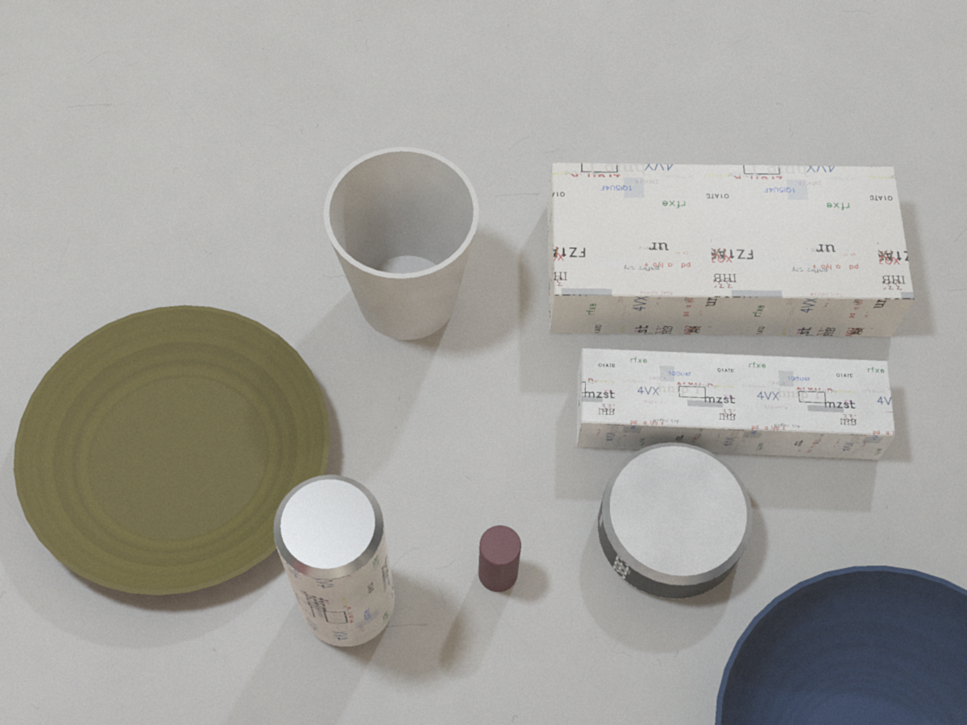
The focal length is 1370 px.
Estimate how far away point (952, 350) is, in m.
0.85
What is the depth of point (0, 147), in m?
0.91
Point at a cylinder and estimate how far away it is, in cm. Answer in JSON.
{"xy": [499, 558], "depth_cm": 73.6}
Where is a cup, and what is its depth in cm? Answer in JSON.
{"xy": [403, 235], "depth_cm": 85.6}
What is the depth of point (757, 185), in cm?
84.6
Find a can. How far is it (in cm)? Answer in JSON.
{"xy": [674, 520], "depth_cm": 76.4}
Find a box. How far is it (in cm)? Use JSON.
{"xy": [726, 250], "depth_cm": 82.5}
